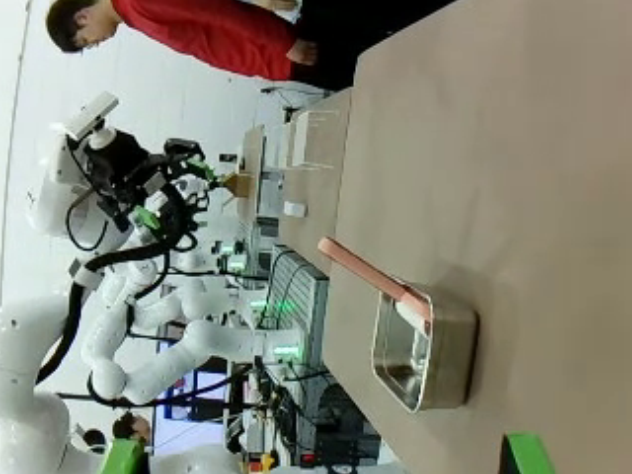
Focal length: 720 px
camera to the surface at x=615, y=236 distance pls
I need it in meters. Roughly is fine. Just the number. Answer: 0.51
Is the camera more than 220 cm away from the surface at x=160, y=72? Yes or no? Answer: yes
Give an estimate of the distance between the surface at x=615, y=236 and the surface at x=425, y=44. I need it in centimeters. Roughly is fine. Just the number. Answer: 54
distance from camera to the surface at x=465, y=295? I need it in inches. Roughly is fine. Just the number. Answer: 30
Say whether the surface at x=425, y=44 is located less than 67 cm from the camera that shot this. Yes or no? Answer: no
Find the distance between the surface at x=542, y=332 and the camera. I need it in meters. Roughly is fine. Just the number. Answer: 0.60
